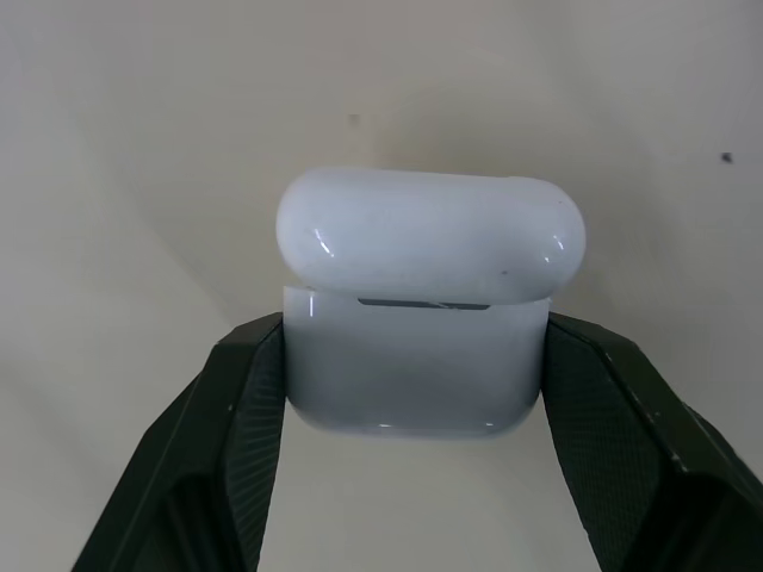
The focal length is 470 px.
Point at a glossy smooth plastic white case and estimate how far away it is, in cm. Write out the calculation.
Pixel: (429, 315)
Edge pixels: (282, 297), (549, 312)
Size in pixels = sqrt((549 - 282)^2 + (312 - 297)^2) = 267 px
Physical size ≈ 4.9 cm
Distance from the camera = focal length * physical size / size in pixels = 470 * 4.9 / 267 = 8.6 cm
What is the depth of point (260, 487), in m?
0.074
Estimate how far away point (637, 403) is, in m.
0.064
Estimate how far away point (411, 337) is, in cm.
8.3
